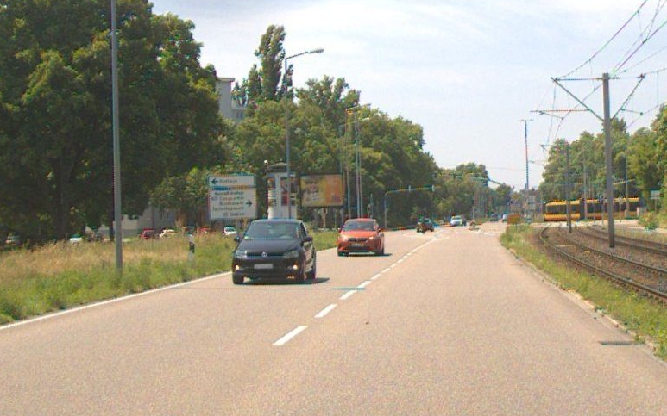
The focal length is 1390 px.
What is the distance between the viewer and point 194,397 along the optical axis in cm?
1210

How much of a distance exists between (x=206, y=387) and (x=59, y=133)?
57.7 meters

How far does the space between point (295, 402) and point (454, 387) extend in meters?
1.72

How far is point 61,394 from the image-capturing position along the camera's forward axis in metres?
12.6

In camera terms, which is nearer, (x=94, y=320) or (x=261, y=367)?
(x=261, y=367)

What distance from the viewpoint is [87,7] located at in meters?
71.4

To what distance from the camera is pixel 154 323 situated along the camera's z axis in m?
20.8

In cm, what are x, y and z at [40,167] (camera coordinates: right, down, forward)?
(-1414, -189, 6911)

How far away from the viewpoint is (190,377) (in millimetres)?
13714

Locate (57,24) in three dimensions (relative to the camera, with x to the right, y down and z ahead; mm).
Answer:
(-13829, -8832, 71791)

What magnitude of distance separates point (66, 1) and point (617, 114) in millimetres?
29197

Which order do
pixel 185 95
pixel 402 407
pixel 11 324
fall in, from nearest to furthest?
pixel 402 407
pixel 11 324
pixel 185 95

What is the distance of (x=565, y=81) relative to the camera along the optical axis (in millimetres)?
61077

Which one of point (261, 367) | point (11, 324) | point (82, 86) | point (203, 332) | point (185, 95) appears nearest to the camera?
point (261, 367)

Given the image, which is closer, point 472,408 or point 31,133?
point 472,408

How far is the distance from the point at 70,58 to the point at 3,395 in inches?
2353

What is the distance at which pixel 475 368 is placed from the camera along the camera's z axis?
1431 centimetres

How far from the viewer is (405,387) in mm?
12676

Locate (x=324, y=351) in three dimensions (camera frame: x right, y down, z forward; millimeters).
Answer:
(-104, 1583, 16111)

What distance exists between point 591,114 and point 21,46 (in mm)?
28953

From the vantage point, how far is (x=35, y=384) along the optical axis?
13508 mm

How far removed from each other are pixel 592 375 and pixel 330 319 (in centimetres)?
818

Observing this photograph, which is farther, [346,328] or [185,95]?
[185,95]
